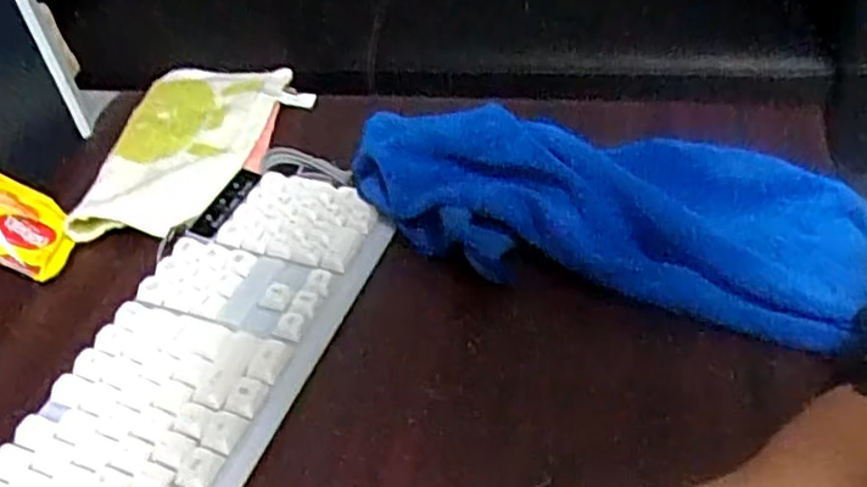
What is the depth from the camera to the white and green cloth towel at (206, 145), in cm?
64.8
